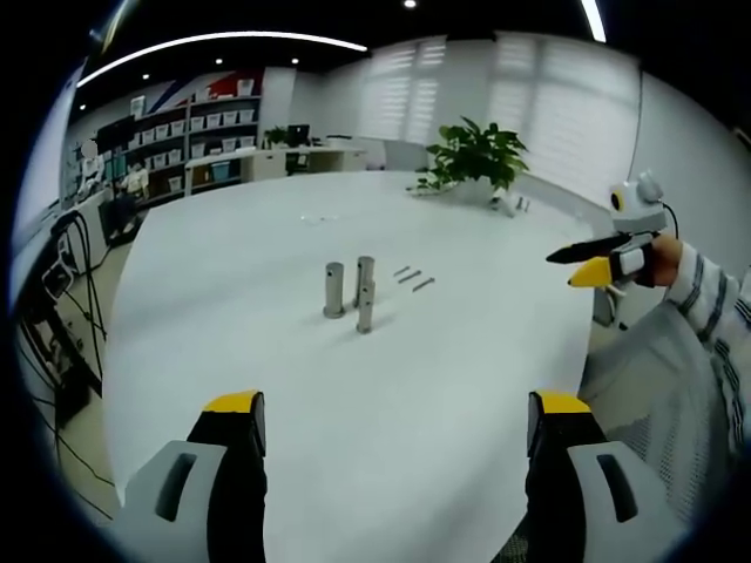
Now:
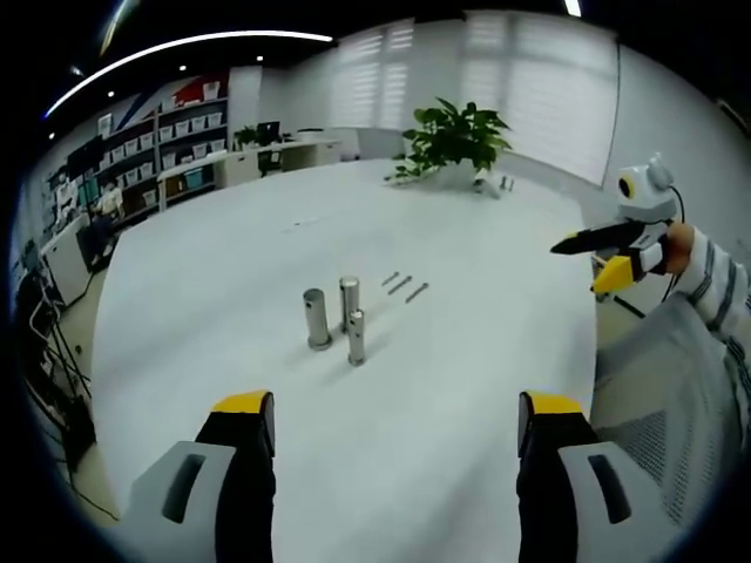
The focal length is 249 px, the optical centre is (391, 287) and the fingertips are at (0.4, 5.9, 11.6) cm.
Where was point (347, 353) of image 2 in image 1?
[356, 322]
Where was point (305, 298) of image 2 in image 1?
[327, 268]
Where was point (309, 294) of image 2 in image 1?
[330, 266]
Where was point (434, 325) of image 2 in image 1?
[437, 311]
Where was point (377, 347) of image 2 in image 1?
[384, 321]
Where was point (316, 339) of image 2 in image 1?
[331, 308]
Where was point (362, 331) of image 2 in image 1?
[372, 302]
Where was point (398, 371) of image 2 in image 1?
[400, 342]
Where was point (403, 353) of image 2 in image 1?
[406, 329]
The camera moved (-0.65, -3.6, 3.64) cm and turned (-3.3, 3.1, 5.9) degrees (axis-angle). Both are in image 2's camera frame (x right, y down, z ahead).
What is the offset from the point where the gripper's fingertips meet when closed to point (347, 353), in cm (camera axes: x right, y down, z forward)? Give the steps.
In image 1: (356, 322)
Lens distortion: small
Corrected for the turn = (356, 322) rotated by (3.3, -3.1, -5.9) degrees = (346, 312)
Shift in y = 312 - 353 = -41 px
Pixels from centre = 312 - 287 = 25 px
Depth = (focal length × move down - pixels from centre × move ahead) / shift = (249 × (-3.6) - 25 × 3.64) / (-41) = (-896.4 - 91) / (-41) = -987.4 / (-41) = 24.1 cm
Right of the camera ≈ -4.4 cm
Down from the camera ≈ 6.7 cm
Offset = (right, down, depth) - fingertips = (-4.4, 6.7, 24.1) - (0.4, 5.9, 11.6) = (-4.8, 0.8, 12.5) cm
Between the fingers? no
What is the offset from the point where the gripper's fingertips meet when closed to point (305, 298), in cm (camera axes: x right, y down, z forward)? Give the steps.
In image 1: (327, 268)
Lens distortion: small
Corrected for the turn = (327, 268) rotated by (3.3, -3.1, -5.9) degrees = (310, 261)
Shift in y = 261 - 298 = -37 px
Pixels from centre = 261 - 287 = -26 px
Depth = (focal length × move down - pixels from centre × move ahead) / shift = (249 × (-3.6) - (-26) × 3.64) / (-37) = (-896.4 - (-94.64)) / (-37) = -801.76 / (-37) = 21.7 cm
Right of the camera ≈ -7.8 cm
Down from the camera ≈ 1.0 cm
Offset = (right, down, depth) - fingertips = (-7.8, 1.0, 21.7) - (0.4, 5.9, 11.6) = (-8.2, -4.9, 10.1) cm
Between the fingers? no
